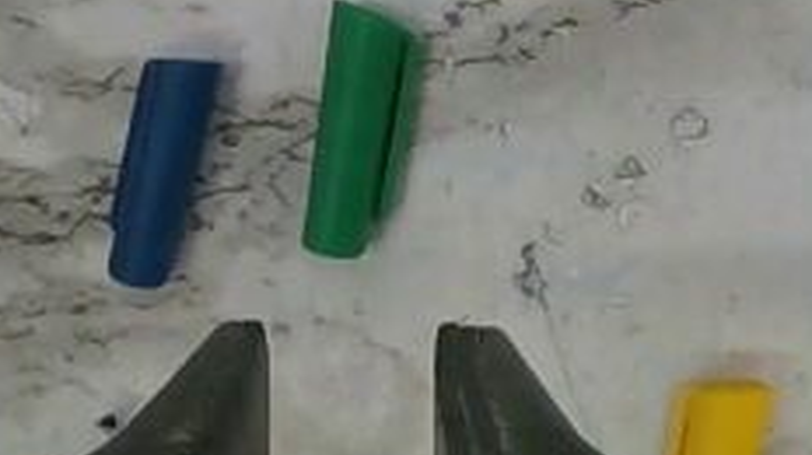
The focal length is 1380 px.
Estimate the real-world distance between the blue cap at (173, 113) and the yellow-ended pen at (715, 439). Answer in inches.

about 4.0 in

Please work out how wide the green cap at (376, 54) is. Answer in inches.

about 0.6 in

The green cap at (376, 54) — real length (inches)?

about 1.6 in

